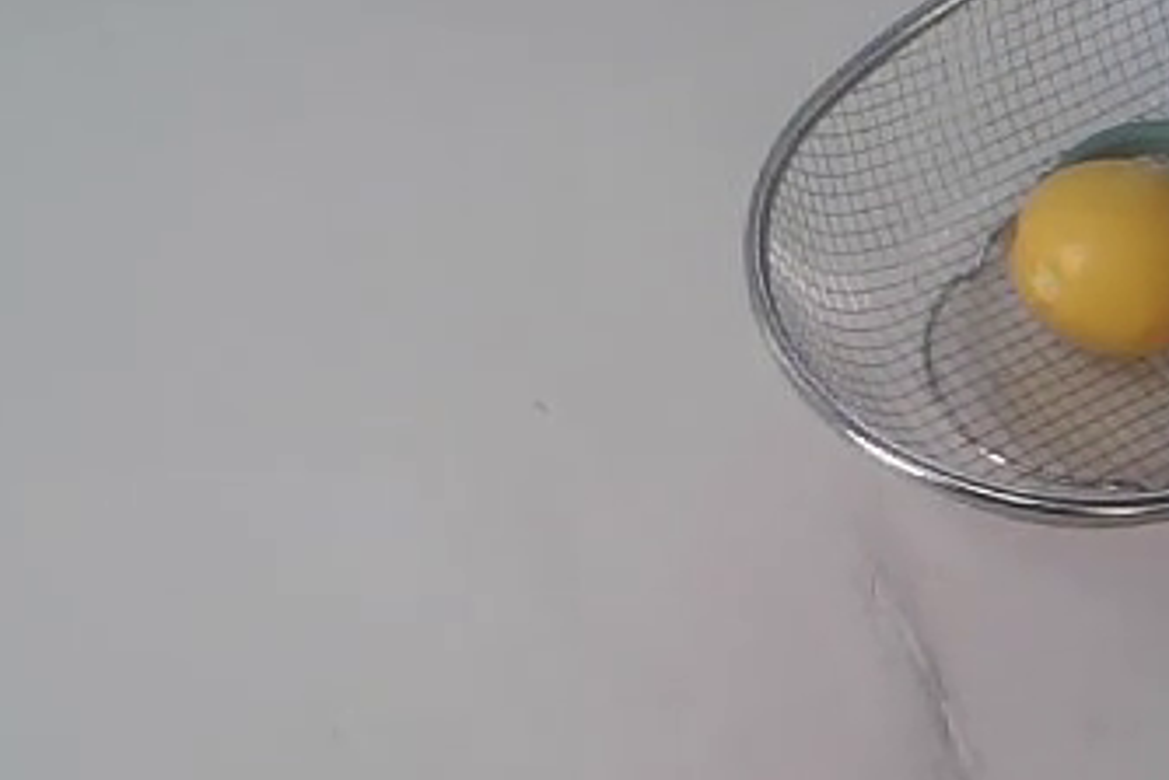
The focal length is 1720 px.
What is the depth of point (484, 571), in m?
0.51
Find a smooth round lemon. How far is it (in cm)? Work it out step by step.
Position in the image: (1125, 253)
Edges: (1123, 162), (1123, 355)
Apparent size = 355 − 162 = 193 px
True size ≈ 5.5 cm
Distance from the camera = focal length × true size ÷ apparent size = 1720 × 5.5 ÷ 193 = 49.0 cm
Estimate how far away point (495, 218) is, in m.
0.59
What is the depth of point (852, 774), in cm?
45.8
